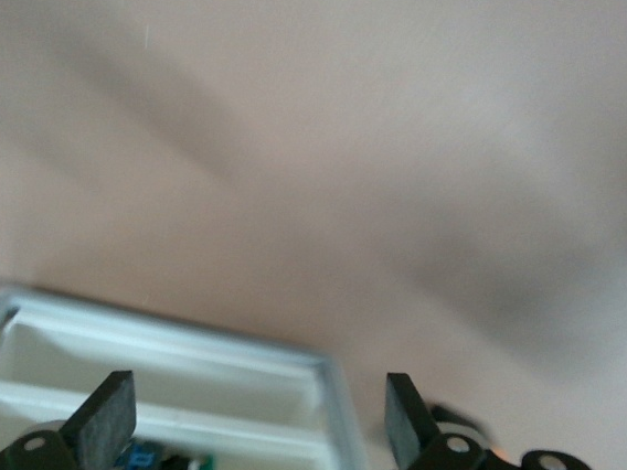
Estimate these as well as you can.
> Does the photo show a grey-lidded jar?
no
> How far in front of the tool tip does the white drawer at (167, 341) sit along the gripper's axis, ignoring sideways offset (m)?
0.183
